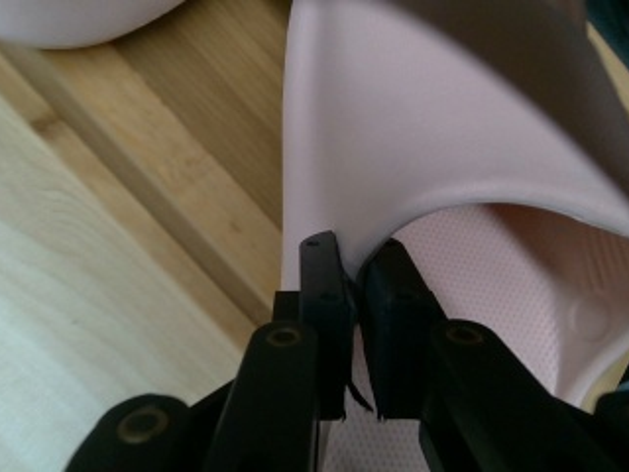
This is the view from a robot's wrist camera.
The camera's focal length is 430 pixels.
(1) Check whether point column 242, row 67 lies at a greater depth than point column 478, row 374. Yes or no?
Solution: Yes.
(2) Could you estimate how far point column 118, row 227 is from the camera?
Solution: 12 inches.
(3) How far from the camera would you say point column 309, row 136 is?
Solution: 6 inches.
(4) Would you say point column 61, row 67 or point column 195, row 321 is farther from the camera?
Solution: Point column 195, row 321.
(5) What's the distance to point column 358, row 118 from the camera position?
Solution: 6 inches.
(6) how far is it point column 242, row 67 to point column 358, row 118
Solution: 2 inches.
